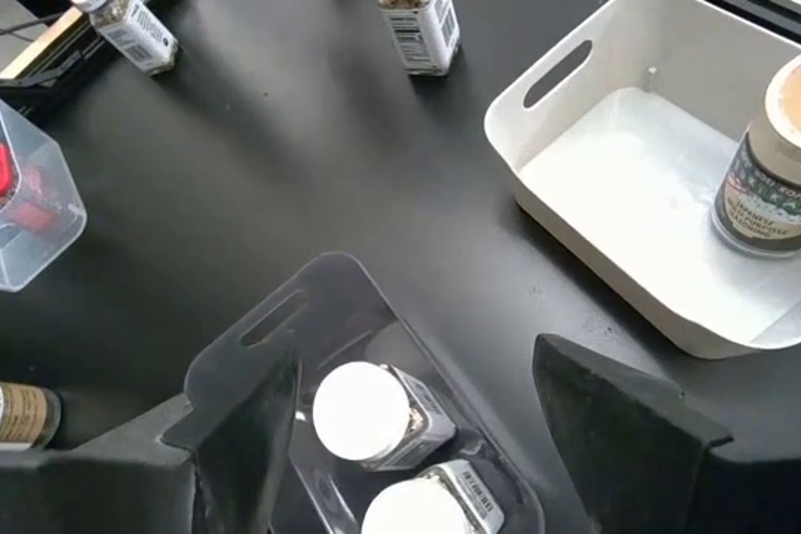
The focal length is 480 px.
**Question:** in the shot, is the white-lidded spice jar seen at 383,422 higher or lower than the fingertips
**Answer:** lower

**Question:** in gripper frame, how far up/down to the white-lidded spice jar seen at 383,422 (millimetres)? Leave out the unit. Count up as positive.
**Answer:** -87

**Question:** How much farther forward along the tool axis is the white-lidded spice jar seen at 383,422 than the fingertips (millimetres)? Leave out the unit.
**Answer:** 83

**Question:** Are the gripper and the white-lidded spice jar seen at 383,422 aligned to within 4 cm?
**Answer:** no

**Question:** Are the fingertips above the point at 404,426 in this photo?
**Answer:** yes

